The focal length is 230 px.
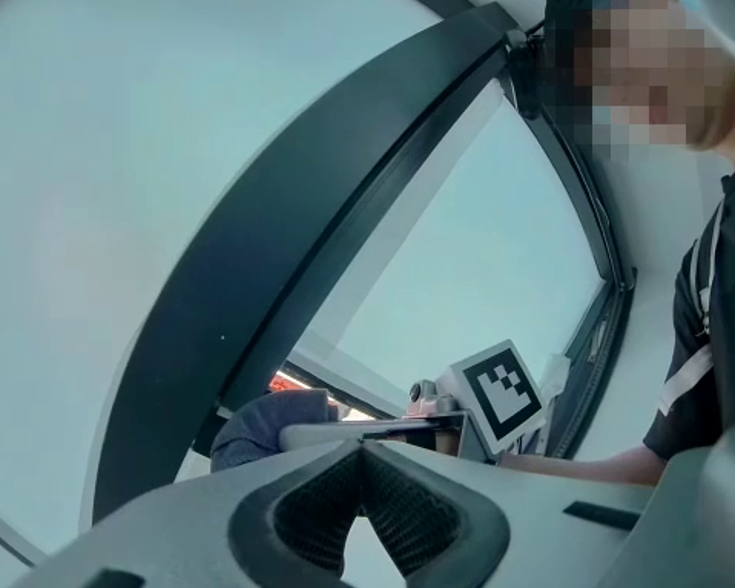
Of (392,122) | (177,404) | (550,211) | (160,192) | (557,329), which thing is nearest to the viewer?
(177,404)

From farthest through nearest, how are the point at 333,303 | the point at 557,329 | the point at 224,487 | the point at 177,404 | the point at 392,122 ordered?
1. the point at 557,329
2. the point at 333,303
3. the point at 392,122
4. the point at 177,404
5. the point at 224,487

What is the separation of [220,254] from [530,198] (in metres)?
0.657

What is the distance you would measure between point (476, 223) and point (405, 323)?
0.858 ft

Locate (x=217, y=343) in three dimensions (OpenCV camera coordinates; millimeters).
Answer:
(-112, 34, 151)

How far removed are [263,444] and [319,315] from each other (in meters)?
0.274

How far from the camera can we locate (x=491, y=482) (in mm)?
57

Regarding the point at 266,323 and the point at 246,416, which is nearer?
the point at 246,416

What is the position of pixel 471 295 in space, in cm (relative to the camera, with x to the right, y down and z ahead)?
(23.2, 0.0, 49.5)

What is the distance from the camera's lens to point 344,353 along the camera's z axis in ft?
1.390

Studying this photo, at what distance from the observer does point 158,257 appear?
0.775 ft

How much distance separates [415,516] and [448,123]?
36.6cm

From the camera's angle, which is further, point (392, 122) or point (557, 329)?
point (557, 329)

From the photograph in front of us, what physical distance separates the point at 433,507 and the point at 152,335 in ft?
0.655

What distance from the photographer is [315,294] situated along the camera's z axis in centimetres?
20.4

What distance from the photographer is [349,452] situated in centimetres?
8.4

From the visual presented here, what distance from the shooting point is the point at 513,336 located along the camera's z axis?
0.559 metres

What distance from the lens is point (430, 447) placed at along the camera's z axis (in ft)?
0.437

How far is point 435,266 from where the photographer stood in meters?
0.455

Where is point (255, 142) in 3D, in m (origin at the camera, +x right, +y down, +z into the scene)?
(-0.136, -0.194, 0.251)

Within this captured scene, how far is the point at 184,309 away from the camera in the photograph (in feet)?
0.463

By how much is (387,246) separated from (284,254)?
0.273 meters

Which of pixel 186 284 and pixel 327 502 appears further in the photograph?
pixel 186 284
